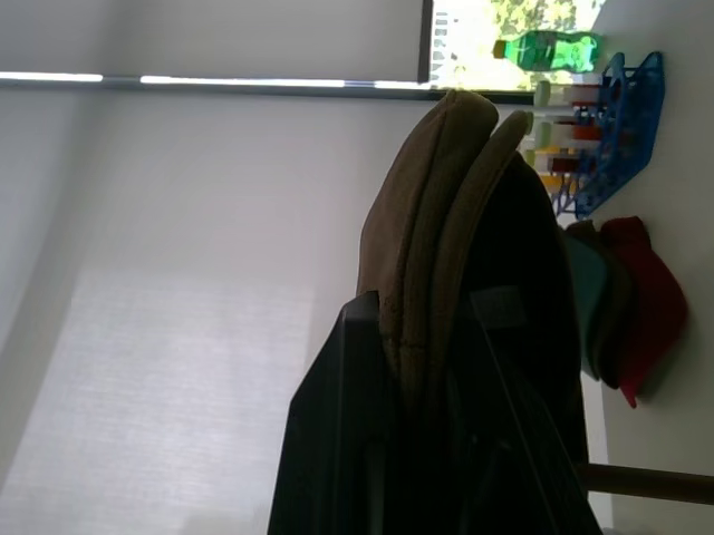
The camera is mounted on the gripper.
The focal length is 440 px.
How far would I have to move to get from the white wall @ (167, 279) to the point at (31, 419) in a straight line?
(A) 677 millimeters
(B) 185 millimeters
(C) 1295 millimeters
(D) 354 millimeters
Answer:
D
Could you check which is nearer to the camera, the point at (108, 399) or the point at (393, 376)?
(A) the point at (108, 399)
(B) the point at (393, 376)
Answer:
B
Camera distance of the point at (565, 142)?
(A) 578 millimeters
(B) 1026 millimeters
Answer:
A
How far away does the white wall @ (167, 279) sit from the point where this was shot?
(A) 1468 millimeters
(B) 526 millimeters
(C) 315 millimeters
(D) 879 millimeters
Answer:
D
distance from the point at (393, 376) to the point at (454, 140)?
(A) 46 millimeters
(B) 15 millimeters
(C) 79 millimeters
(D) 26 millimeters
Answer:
A
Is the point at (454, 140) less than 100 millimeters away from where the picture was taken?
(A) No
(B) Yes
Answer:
B
